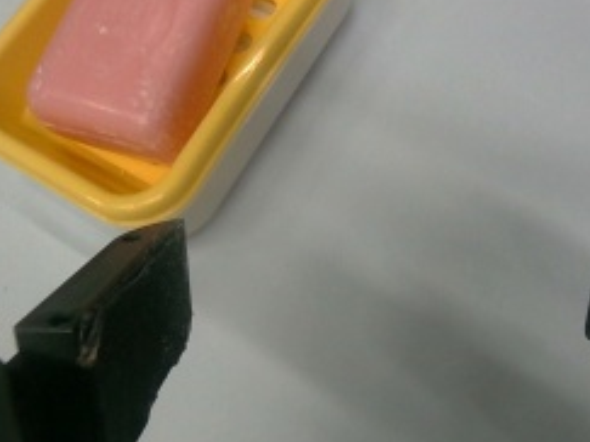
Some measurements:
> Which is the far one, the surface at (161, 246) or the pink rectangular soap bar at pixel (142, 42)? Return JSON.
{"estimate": "pink rectangular soap bar at pixel (142, 42)"}
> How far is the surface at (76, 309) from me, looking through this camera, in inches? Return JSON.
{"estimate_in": 2.7}
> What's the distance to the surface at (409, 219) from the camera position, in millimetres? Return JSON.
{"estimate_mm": 180}
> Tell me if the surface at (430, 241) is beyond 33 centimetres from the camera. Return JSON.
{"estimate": false}
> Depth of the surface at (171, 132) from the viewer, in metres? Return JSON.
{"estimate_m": 0.167}
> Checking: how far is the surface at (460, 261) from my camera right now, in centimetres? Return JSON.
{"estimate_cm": 17.2}
